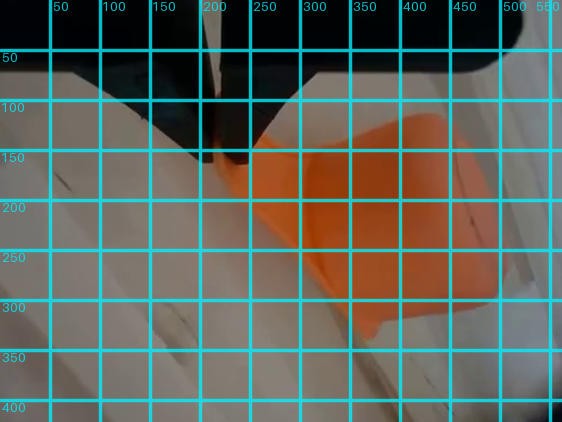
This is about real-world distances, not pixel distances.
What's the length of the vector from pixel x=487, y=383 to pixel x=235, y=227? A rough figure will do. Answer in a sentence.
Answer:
distance from pixel x=487, y=383 to pixel x=235, y=227 is roughly 22 centimetres
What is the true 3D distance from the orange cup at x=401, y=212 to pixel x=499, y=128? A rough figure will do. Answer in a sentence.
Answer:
The vector from the orange cup at x=401, y=212 to pixel x=499, y=128 has a length of 16 centimetres.
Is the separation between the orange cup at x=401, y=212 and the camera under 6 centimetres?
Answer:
No
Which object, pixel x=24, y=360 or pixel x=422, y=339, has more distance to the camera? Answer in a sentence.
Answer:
Of pixel x=24, y=360 and pixel x=422, y=339, the camera is farther from pixel x=422, y=339.
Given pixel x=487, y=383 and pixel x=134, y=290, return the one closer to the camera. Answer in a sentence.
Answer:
In the comparison between pixel x=487, y=383 and pixel x=134, y=290, the closer to the camera is pixel x=134, y=290.
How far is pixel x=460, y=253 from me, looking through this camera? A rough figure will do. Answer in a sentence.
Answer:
From the viewpoint of this photo, pixel x=460, y=253 is 12 centimetres away.
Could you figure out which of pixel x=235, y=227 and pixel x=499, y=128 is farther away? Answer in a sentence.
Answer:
Measured from the camera, the farther of pixel x=235, y=227 and pixel x=499, y=128 is pixel x=499, y=128.
